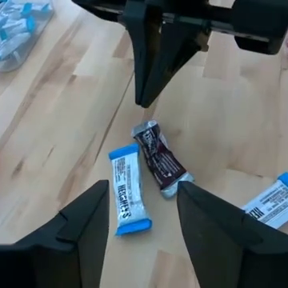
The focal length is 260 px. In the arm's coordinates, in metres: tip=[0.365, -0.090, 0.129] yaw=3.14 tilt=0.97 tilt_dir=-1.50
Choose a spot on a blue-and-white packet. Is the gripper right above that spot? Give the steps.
Blue-and-white packet: pixel (128, 190)
Going straight down, the gripper lands at: (150, 260)
Gap right in the picture ≈ -0.016 m
Gap up in the picture ≈ 0.058 m
Picture right, in the arm's axes = (cos(yaw), sin(yaw)) = (cos(3.14), sin(3.14)) = (-1.000, 0.002)
Picture up, in the arm's axes = (-sin(yaw), cos(yaw)) = (-0.002, -1.000)
Move = gap right · picture right + gap up · picture up = -0.016 · (-1.000, 0.002) + 0.058 · (-0.002, -1.000) = (0.016, -0.058) m
Target = tip + move = (0.365, -0.090) + (0.016, -0.058) = (0.381, -0.148) m
Length of the move = √(0.016² + (-0.058)²) = 0.060 m
Lined up (within 0.02 m)? 0.060 ≥ 0.02, so no
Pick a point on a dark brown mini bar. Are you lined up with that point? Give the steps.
Dark brown mini bar: pixel (161, 158)
Going straight down, the gripper lands at: (150, 260)
Gap right in the picture ≈ 0.017 m
Gap up in the picture ≈ 0.091 m
Picture right, in the arm's axes = (cos(yaw), sin(yaw)) = (cos(3.14), sin(3.14)) = (-1.000, 0.002)
Picture up, in the arm's axes = (-sin(yaw), cos(yaw)) = (-0.002, -1.000)
Move = gap right · picture right + gap up · picture up = 0.017 · (-1.000, 0.002) + 0.091 · (-0.002, -1.000) = (-0.017, -0.091) m
Target = tip + move = (0.365, -0.090) + (-0.017, -0.091) = (0.348, -0.181) m
Length of the move = √((-0.017)² + (-0.091)²) = 0.093 m
Lined up (within 0.02 m)? 0.093 ≥ 0.02, so no
